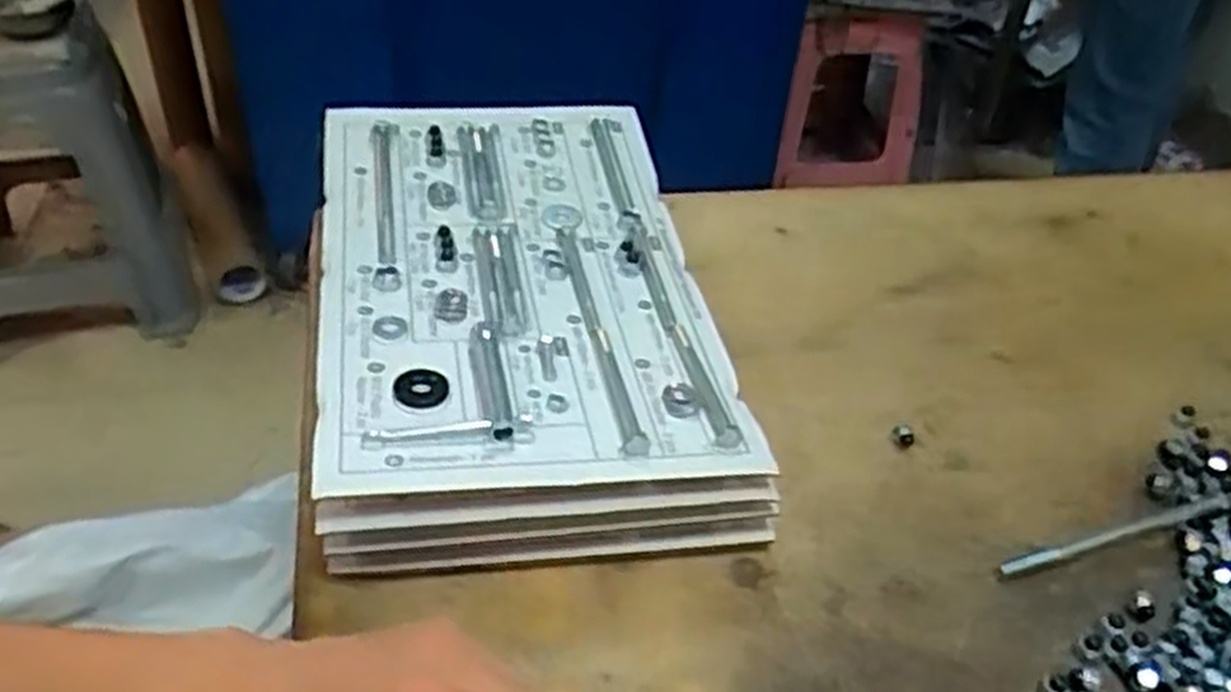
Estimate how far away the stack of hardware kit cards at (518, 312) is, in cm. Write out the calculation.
Endpoints: (545, 106), (545, 561)
Real size ≈ 30.0 cm
Size in the image = 561 - 106 = 455 px
Focal length ≈ 1000 px
Distance from the camera = focal length × real size / size in the image = 1000 × 30.0 / 455 = 65.9 cm
